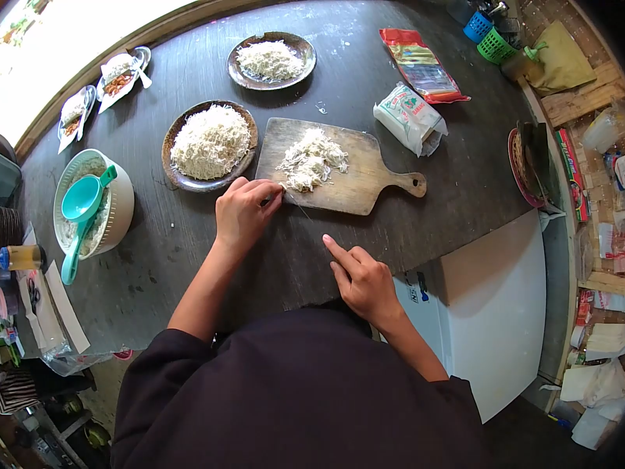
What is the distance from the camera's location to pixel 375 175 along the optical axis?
0.420m

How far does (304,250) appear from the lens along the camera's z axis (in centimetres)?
42.0

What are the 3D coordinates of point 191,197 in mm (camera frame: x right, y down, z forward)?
(-224, -70, 402)

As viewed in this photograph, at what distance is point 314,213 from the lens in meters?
0.424

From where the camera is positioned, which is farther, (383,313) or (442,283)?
(442,283)

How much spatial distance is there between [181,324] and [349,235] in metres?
0.320

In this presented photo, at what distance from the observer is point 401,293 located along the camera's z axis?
813mm

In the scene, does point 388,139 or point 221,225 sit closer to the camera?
point 221,225

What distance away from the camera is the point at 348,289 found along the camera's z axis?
348 mm

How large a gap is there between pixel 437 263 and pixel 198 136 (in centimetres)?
60.4

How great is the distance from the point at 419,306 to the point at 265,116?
70.7cm

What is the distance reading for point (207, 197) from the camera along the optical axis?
0.403 meters

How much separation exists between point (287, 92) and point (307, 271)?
353 mm

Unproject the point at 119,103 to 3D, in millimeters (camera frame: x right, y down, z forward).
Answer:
(-478, -343, 389)

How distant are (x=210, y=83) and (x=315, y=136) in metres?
0.269

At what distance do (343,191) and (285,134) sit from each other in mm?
147

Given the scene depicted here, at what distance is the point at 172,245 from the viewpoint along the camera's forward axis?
396mm

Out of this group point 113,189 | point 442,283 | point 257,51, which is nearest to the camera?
point 113,189

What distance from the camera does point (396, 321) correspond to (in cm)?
33.4

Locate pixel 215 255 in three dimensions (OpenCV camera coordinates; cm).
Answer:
(-14.3, 3.1, 33.3)

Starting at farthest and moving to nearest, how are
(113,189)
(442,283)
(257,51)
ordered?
(442,283) → (257,51) → (113,189)

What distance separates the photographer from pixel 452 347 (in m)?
0.545

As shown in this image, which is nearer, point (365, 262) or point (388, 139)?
point (365, 262)
